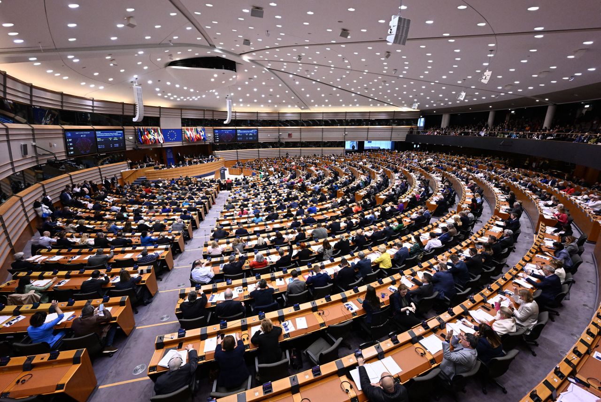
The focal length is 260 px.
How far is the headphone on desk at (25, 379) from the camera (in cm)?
423.8
